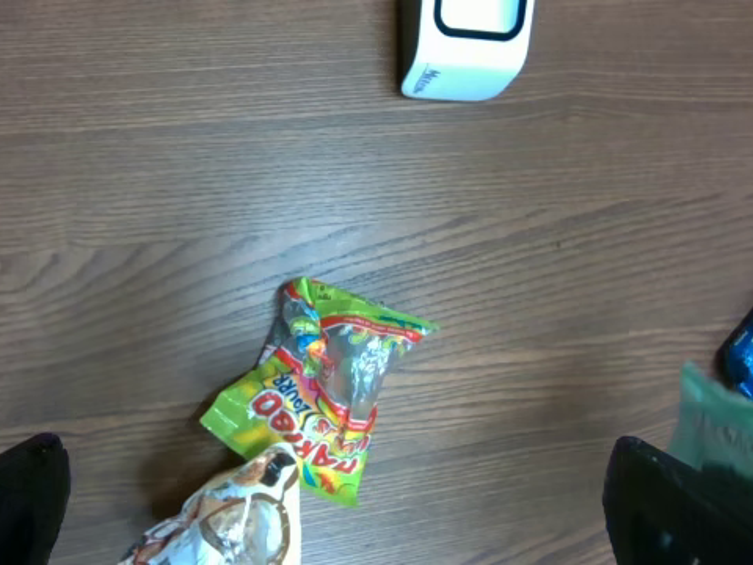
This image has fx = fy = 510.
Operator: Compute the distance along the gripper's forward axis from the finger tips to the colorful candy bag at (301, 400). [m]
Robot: 0.222 metres
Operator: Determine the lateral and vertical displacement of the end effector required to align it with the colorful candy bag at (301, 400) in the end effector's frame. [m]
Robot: left: 0.021 metres; down: 0.165 metres
